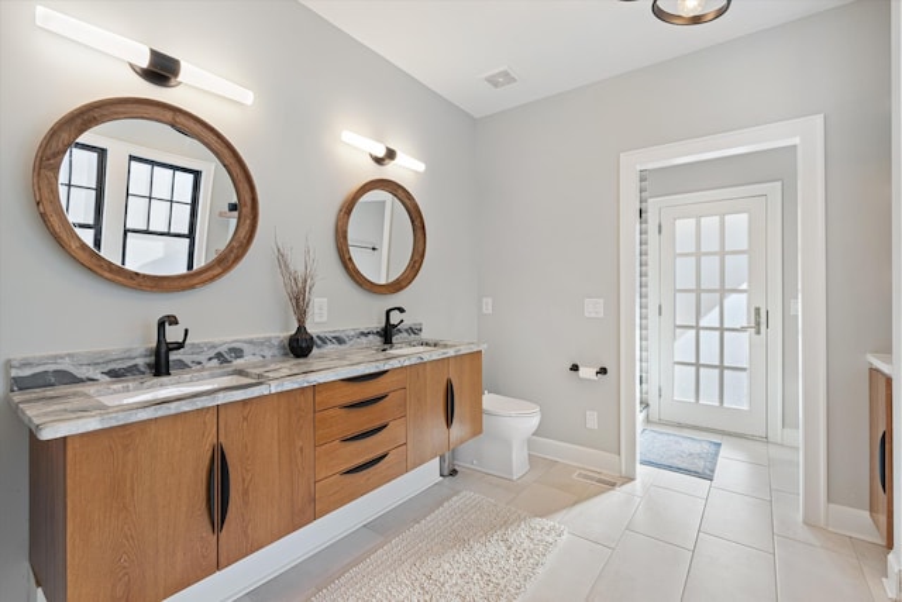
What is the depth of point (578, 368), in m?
2.823
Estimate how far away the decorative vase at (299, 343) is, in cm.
197.5
